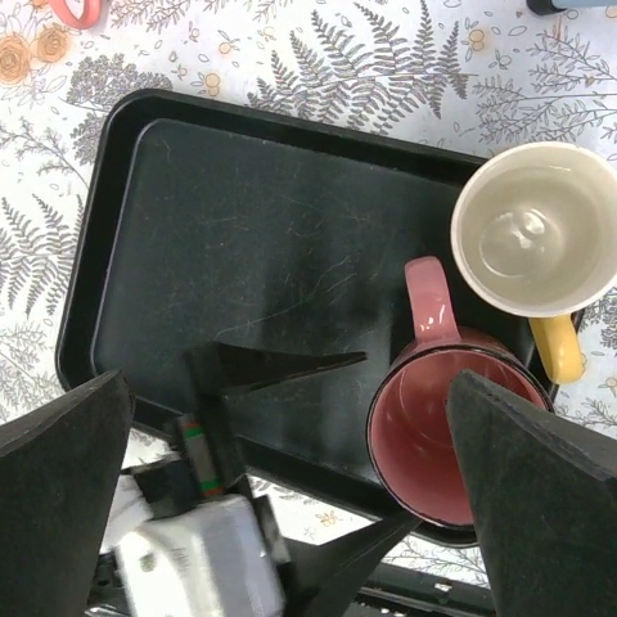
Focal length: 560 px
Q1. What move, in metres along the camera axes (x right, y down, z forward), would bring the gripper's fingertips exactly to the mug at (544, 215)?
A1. (0.151, -0.077, 0.179)

